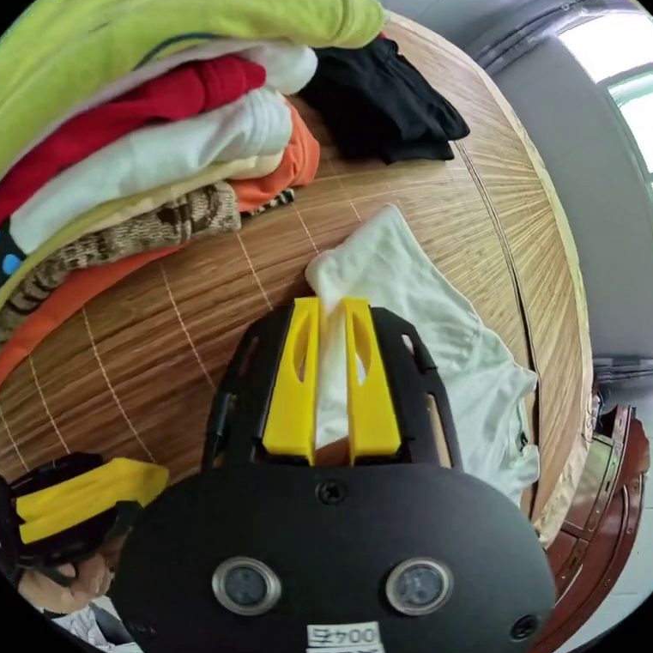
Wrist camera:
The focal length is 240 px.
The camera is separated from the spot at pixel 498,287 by 31.7 centimetres.
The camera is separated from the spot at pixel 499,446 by 30.9 centimetres.
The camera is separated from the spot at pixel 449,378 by 25.2 centimetres.
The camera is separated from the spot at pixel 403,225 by 19.9 centimetres.
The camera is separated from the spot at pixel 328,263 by 17.6 centimetres.
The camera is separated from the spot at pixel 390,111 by 18.0 centimetres.
